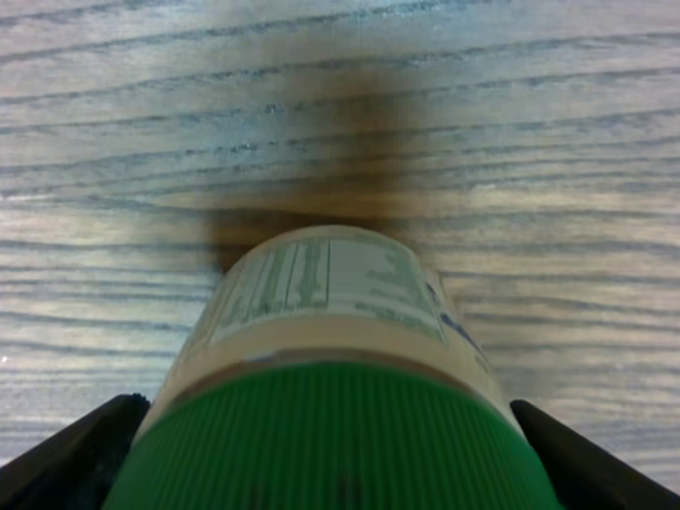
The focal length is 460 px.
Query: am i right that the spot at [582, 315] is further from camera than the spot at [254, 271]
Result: Yep.
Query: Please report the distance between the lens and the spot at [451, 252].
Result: 11.9 centimetres.
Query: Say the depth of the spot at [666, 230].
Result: 11.8 centimetres.
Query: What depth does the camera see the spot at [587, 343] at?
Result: 13.0 centimetres.
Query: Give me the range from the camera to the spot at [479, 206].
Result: 11.5 centimetres.
